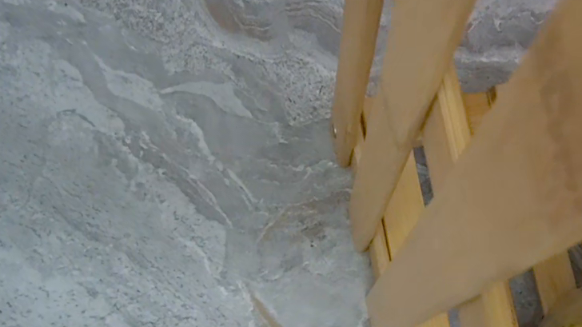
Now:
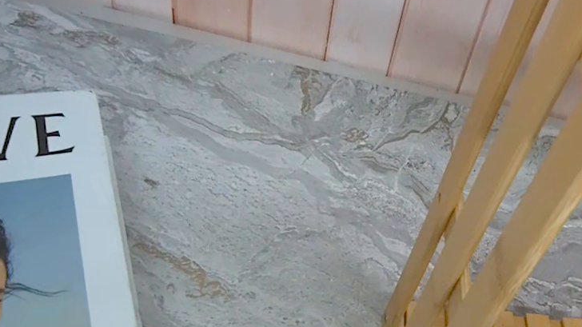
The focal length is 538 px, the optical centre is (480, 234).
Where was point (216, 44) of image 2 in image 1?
out of view
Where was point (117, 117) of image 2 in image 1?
out of view
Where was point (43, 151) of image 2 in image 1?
out of view
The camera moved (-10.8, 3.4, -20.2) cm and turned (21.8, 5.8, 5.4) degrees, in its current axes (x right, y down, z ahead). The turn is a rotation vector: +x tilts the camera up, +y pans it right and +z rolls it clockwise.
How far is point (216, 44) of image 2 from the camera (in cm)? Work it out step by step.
Same point in image 1: out of view, so can't triangulate
Depth by eye ~ 47.3 cm
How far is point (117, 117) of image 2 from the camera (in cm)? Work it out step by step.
Same point in image 1: out of view, so can't triangulate
Depth by eye ~ 40.0 cm
